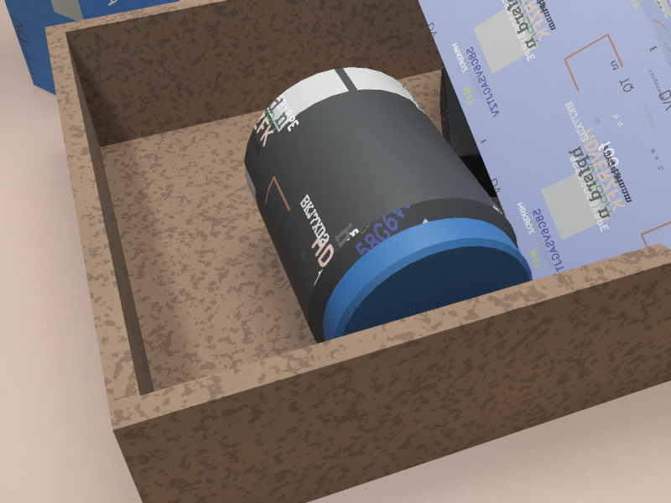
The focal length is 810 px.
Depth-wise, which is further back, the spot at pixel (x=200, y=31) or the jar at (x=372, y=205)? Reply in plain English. the spot at pixel (x=200, y=31)
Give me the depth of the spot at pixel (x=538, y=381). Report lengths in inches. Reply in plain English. Maybe 11.6 in.
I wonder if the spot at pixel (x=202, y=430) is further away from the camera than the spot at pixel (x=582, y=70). nope
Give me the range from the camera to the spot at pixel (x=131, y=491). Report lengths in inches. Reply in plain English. That's 11.9 in.
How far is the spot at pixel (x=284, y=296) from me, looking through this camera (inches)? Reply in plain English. The camera is 14.5 in from the spot at pixel (x=284, y=296).
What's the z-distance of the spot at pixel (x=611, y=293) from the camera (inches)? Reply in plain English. The depth is 10.8 in.
